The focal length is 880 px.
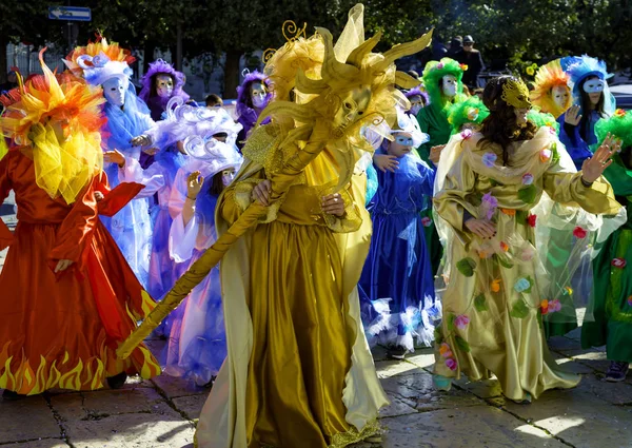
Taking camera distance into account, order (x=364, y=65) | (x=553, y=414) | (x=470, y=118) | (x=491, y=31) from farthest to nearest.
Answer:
(x=491, y=31), (x=470, y=118), (x=553, y=414), (x=364, y=65)

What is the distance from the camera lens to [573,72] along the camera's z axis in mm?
6977

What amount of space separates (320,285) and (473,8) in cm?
1814

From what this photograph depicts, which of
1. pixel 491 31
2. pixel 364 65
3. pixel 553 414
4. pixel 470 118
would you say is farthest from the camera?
pixel 491 31

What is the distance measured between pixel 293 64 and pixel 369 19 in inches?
686

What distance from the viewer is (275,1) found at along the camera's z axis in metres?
19.6

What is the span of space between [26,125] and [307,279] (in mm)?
1855

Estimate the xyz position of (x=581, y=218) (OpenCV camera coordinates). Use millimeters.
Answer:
(1641, -32, 5426)

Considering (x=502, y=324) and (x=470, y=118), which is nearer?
(x=502, y=324)

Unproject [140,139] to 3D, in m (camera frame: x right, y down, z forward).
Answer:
(-1.34, -0.64, 6.70)

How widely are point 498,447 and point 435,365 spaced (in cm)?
77

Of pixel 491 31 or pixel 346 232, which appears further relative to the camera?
pixel 491 31

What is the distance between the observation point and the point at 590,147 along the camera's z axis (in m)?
6.13

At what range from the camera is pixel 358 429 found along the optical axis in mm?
4160

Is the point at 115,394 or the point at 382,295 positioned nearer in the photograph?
the point at 115,394

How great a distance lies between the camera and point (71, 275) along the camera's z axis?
4.90 m

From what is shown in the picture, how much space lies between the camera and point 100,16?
60.3ft

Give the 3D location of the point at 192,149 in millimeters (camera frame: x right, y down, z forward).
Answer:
(-726, -439, 5160)

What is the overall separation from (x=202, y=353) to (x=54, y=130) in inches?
59.3

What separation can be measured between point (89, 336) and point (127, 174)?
146 cm

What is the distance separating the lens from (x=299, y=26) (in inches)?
828

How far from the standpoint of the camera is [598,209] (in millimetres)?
4625

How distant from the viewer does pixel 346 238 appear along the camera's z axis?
4.20 meters
